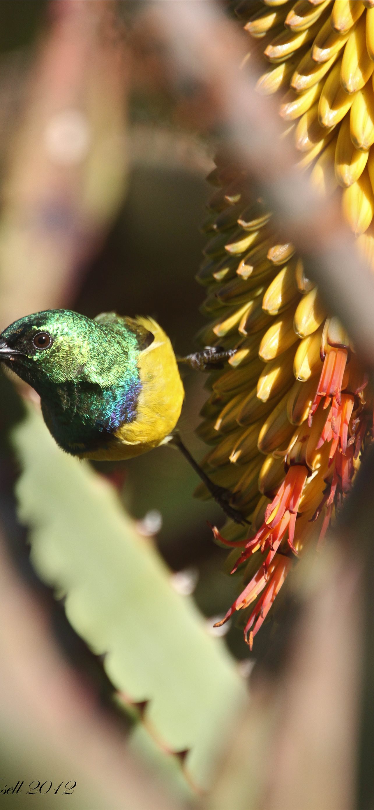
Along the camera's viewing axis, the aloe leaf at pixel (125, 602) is 30.4 centimeters out.
